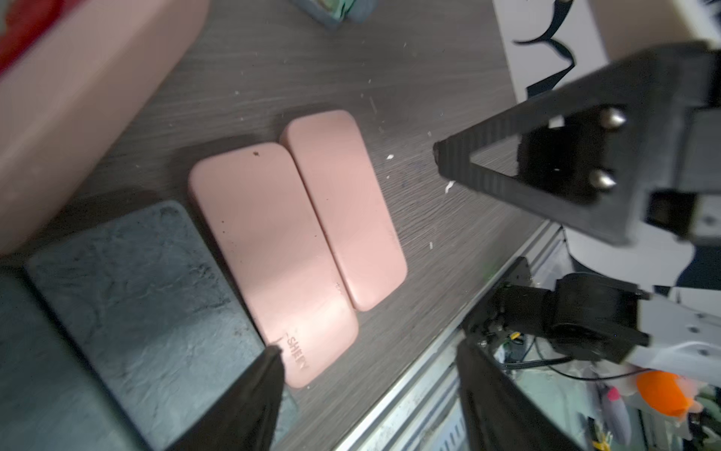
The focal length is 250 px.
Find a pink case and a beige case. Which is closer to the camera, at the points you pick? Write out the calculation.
Pink case: pixel (321, 138), depth ≈ 20.2 cm
Beige case: pixel (79, 85), depth ≈ 9.1 cm
Comparison: 9.1 < 20.2
Closer to the camera: beige case
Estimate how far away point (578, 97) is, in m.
0.091
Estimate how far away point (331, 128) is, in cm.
20.8
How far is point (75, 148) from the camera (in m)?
0.109
